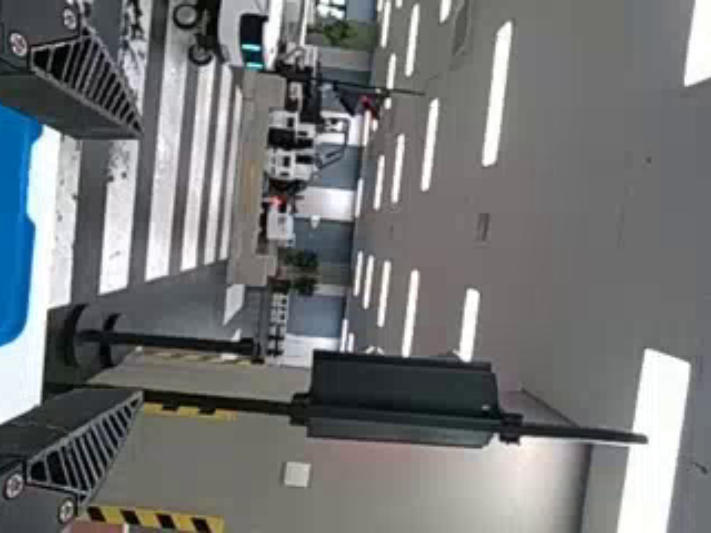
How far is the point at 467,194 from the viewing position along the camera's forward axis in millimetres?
5126

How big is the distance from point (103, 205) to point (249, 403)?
4.746ft

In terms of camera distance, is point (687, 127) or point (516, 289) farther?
point (516, 289)

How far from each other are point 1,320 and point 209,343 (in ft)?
7.053

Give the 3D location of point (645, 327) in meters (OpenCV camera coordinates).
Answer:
(1.340, 0.284, 2.344)

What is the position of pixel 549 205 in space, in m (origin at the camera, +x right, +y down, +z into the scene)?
(1.318, -0.419, 3.400)

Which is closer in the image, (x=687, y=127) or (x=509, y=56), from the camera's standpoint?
(x=687, y=127)

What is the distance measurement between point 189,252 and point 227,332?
10.200 ft

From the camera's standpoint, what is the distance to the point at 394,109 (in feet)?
31.653

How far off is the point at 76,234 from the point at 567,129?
118.81 inches

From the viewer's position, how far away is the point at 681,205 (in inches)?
87.13

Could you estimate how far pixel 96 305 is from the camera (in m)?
2.484

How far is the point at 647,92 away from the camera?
251.2 cm

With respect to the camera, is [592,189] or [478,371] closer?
[478,371]

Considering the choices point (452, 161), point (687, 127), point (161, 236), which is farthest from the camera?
point (452, 161)

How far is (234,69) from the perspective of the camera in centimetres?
558.9

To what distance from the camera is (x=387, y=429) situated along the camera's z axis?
186.6 cm

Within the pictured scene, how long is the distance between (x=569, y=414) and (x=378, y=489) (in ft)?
3.917

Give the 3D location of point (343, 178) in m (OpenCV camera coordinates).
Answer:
(-0.350, -2.348, 12.879)

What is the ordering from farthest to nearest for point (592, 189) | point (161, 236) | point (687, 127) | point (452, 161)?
1. point (452, 161)
2. point (161, 236)
3. point (592, 189)
4. point (687, 127)

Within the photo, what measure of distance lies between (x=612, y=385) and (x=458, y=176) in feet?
10.971

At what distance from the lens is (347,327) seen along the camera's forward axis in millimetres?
12392

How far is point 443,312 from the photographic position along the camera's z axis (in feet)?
17.881
